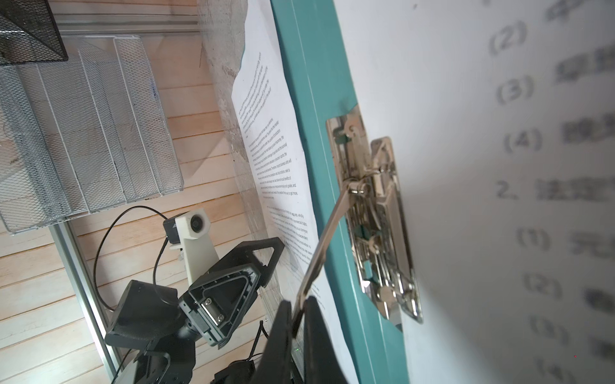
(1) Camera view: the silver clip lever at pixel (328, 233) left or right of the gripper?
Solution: right
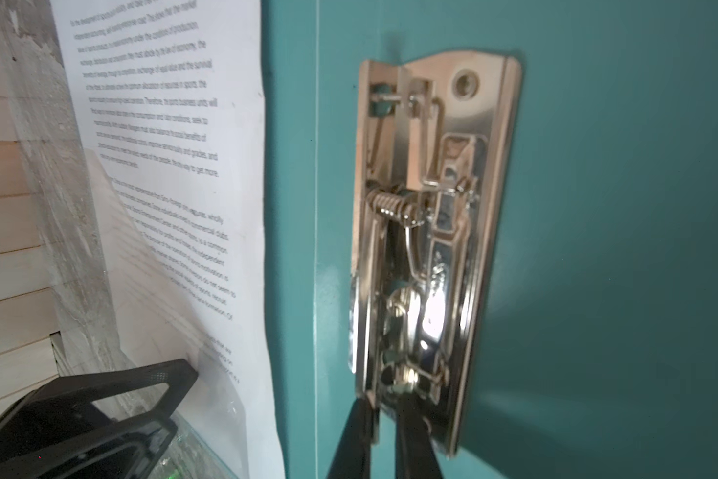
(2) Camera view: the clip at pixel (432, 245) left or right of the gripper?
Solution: right
